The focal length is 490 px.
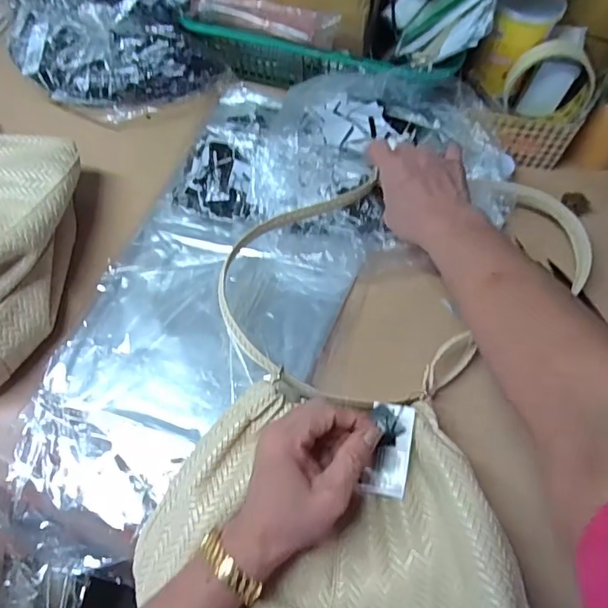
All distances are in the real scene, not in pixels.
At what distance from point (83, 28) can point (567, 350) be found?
650 millimetres

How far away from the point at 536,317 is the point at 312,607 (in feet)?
0.847

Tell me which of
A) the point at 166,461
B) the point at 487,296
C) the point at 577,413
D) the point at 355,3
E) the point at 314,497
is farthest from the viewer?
the point at 355,3

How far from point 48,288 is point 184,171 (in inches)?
8.18

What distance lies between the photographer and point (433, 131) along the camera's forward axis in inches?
24.09

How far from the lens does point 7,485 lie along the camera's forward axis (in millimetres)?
391

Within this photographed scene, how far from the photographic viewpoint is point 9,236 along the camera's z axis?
0.419 meters

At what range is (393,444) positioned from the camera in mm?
395

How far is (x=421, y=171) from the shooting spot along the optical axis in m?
0.470

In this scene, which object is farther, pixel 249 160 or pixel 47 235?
pixel 249 160

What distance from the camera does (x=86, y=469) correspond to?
40.8 cm

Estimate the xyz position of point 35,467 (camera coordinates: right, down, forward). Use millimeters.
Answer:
(-242, 147, 406)

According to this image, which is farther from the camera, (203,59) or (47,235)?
(203,59)

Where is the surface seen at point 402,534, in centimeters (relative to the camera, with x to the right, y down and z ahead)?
(7.2, 17.5, 37.4)

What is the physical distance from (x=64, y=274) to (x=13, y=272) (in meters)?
0.082

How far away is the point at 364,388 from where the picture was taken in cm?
46.1

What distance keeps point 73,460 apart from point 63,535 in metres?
0.068

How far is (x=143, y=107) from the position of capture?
0.630 m

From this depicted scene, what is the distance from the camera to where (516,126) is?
593 mm

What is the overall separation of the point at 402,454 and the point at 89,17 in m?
0.626

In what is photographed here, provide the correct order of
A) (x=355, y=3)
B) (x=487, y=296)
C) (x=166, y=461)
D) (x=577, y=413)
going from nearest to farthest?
(x=577, y=413), (x=487, y=296), (x=166, y=461), (x=355, y=3)

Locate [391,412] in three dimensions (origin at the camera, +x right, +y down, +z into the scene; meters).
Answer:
(0.067, 0.089, 0.401)

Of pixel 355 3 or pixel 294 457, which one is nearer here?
pixel 294 457
